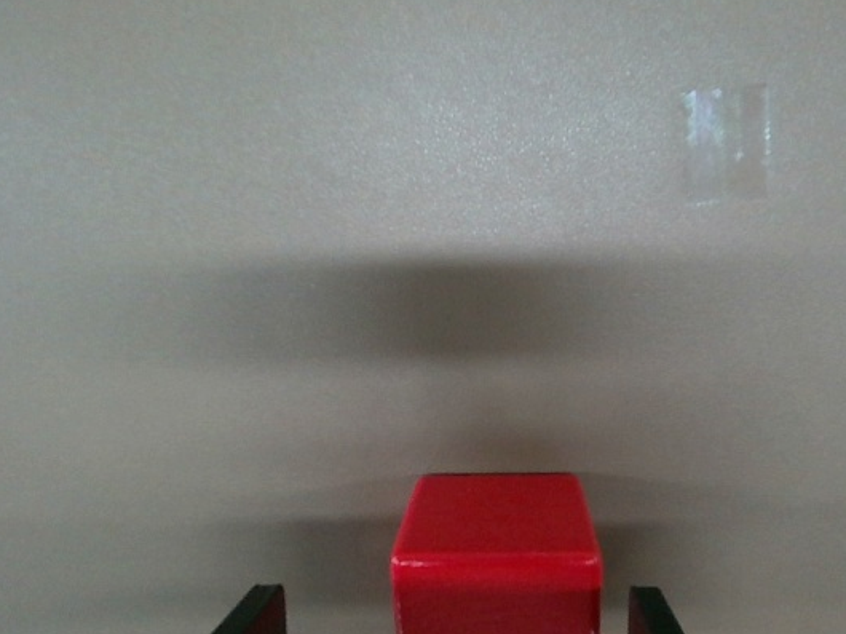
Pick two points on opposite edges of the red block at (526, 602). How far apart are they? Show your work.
True span ~ 4.8 cm
Edge pixels: (395, 602), (599, 602)
Span in the image = 599 - 395 = 204 px
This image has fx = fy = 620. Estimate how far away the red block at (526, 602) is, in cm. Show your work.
Distance = focal length * true span / span in the image = 620 * 4.8 / 204 = 14.6 cm
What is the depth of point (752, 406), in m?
0.182
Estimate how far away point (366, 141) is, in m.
0.165
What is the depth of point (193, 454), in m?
0.186
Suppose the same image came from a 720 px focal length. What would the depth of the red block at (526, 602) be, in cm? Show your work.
Distance = focal length * true span / span in the image = 720 * 4.8 / 204 = 16.9 cm
